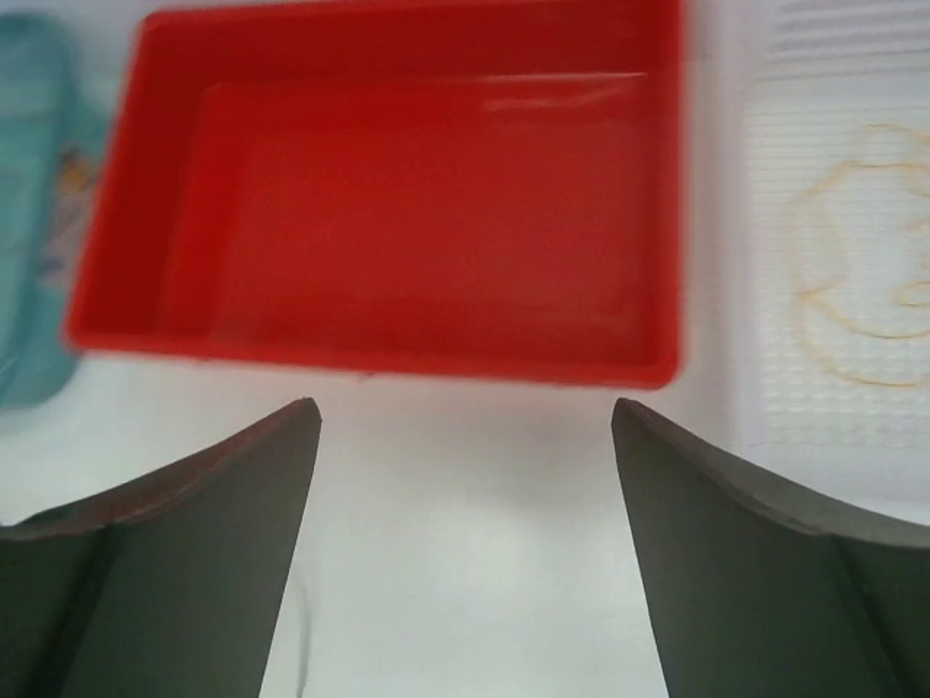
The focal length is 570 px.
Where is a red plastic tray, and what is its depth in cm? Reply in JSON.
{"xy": [417, 188], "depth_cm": 48.9}
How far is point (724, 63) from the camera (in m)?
0.438
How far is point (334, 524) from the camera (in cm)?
43.5
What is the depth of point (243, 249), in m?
0.501
